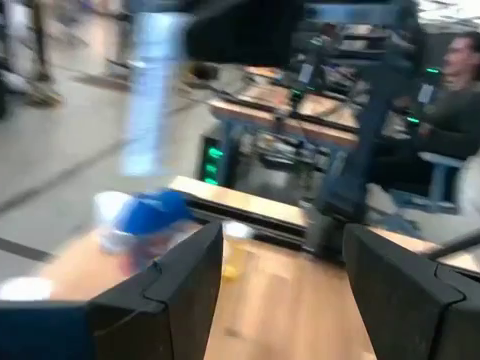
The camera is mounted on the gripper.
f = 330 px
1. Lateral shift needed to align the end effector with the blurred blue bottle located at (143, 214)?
left 0.117 m
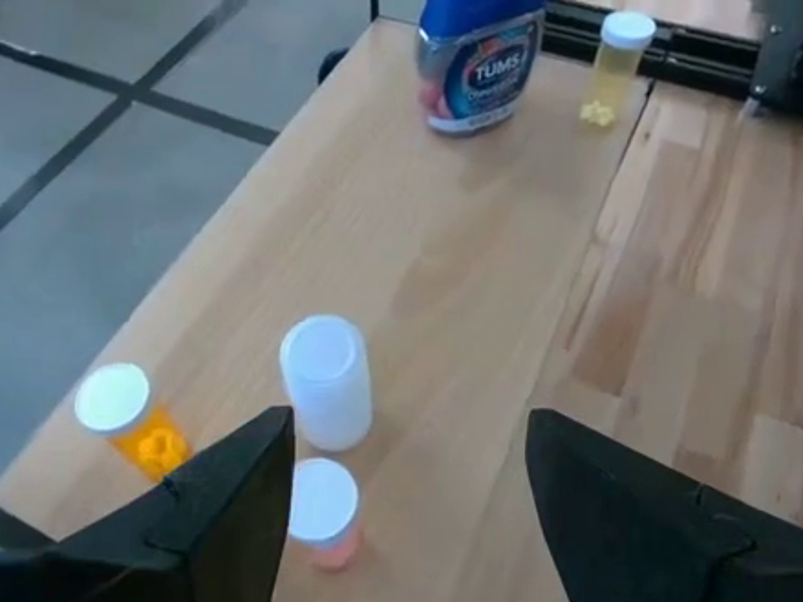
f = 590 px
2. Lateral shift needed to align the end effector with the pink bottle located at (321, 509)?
left 0.025 m
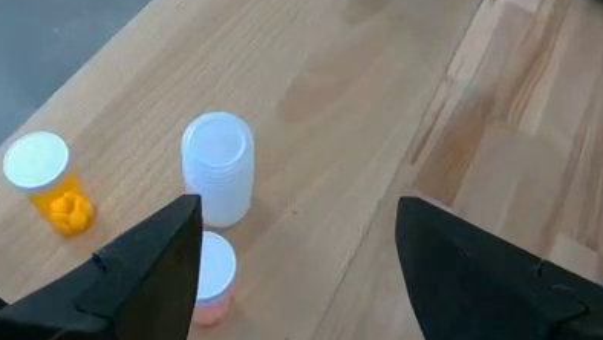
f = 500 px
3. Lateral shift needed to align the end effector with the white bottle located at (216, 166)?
left 0.030 m
